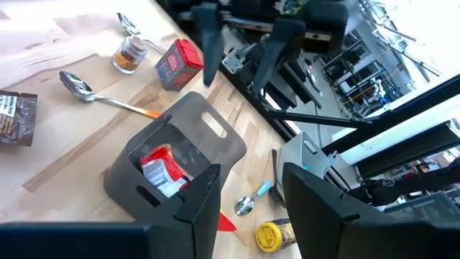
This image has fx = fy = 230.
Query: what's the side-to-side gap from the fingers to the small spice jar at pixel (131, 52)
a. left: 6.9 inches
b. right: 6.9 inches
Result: a
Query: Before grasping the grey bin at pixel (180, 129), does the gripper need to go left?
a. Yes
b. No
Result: a
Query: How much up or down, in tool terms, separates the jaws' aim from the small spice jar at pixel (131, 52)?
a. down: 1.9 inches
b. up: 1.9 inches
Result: b
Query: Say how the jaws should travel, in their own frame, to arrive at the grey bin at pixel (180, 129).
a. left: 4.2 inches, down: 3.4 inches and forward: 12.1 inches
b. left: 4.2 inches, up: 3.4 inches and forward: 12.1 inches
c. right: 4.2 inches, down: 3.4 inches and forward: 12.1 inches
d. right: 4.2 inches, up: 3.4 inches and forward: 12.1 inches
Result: a
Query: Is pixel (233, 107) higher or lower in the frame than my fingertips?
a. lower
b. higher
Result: b
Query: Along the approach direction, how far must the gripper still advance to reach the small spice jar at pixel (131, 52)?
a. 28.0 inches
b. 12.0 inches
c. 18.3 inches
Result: b
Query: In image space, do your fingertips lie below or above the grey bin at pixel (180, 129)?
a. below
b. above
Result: a
